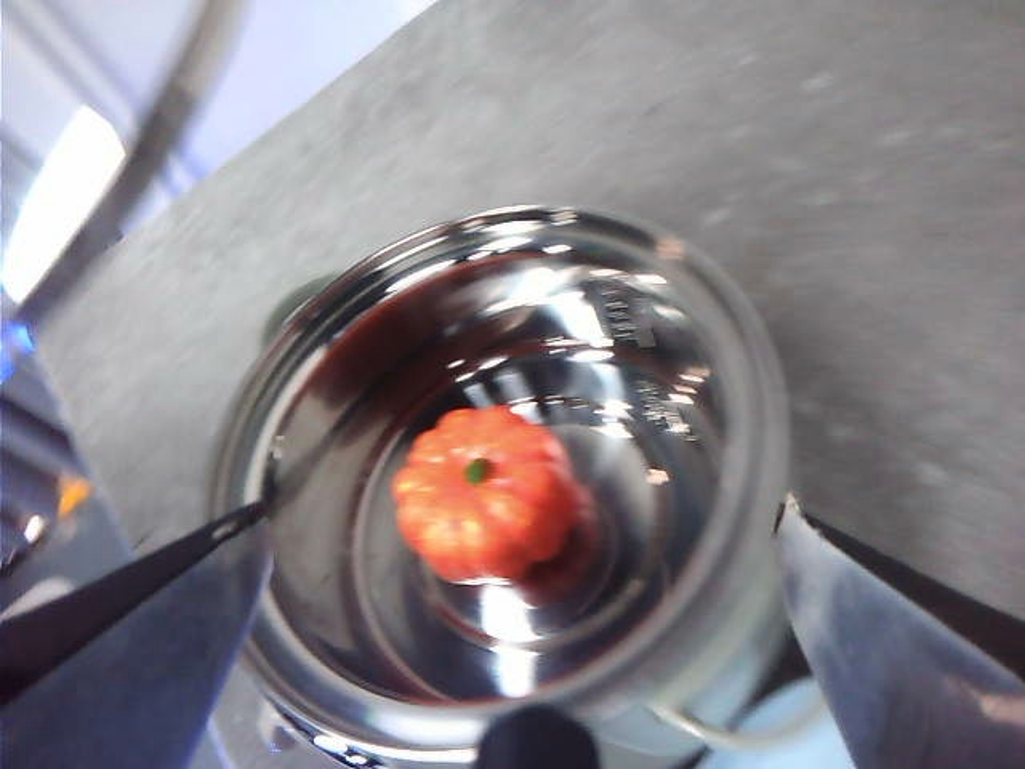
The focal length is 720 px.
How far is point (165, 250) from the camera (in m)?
0.67
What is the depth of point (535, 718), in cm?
14.2
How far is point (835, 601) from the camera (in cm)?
9.0
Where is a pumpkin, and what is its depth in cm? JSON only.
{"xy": [479, 491], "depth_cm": 30.2}
